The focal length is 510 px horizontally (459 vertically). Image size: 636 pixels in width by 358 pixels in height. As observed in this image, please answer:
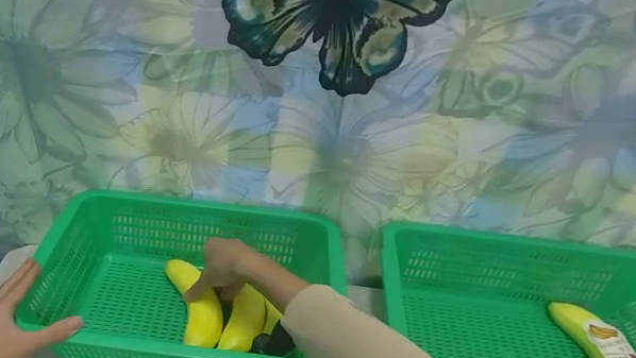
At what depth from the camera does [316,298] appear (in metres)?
0.453

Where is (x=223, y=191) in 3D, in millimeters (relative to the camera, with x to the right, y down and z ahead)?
(-120, 15, 652)

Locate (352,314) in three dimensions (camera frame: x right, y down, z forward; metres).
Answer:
(0.030, 0.127, 0.433)

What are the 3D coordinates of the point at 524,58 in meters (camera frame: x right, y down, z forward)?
(0.186, -0.121, 0.556)

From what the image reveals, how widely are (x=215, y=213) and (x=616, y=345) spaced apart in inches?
19.57

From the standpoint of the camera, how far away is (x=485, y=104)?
23.46 inches

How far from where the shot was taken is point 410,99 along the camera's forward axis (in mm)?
579

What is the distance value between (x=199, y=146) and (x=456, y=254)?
0.370 metres

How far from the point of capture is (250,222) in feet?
2.181

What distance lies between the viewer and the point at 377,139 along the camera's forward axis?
0.598m

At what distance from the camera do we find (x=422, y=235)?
27.43 inches

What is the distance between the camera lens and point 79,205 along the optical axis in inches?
23.41

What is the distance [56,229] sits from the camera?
557mm

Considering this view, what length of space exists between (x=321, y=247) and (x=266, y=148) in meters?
0.150

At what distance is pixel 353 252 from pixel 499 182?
0.189 meters

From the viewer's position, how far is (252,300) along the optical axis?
0.605 meters

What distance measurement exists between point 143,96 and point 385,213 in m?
0.332

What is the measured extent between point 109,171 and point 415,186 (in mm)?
379
